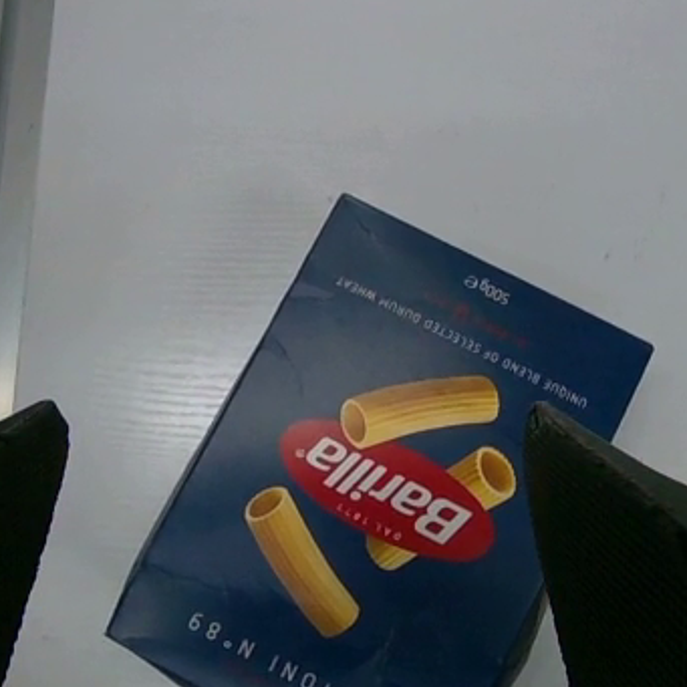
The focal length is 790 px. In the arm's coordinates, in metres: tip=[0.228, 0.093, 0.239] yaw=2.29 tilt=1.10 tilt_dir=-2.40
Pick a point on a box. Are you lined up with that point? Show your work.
Box: pixel (335, 583)
Spot straight below the gripper: (319, 460)
Offset right in the image: about 0.006 m
Offset up in the image: about -0.045 m
Image right, in the arm's axes = (cos(yaw), sin(yaw)) = (cos(2.29), sin(2.29)) = (-0.659, 0.752)
Image up, in the arm's axes = (-sin(yaw), cos(yaw)) = (-0.752, -0.659)
Move = offset right * image right + offset up * image up = 0.006 * (-0.659, 0.752) + (-0.045) * (-0.752, -0.659) = (0.030, 0.034) m
Goal = tip + move = (0.228, 0.093) + (0.030, 0.034) = (0.258, 0.127) m
Distance to move = sqrt(0.030^2 + 0.034^2) = 0.045 m
Lined up (within 0.02 m)? 0.045 >= 0.02, so no
